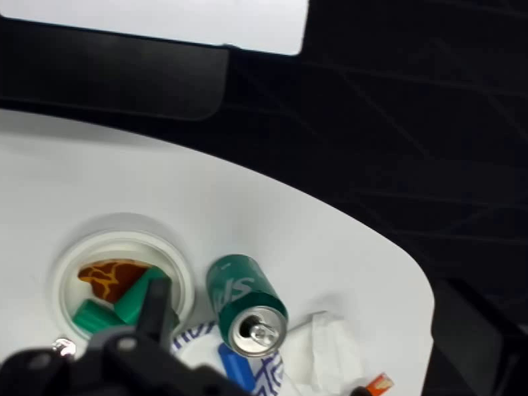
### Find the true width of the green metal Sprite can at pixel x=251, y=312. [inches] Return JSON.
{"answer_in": 2.3}

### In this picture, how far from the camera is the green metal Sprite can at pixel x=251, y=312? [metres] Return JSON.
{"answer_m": 0.438}

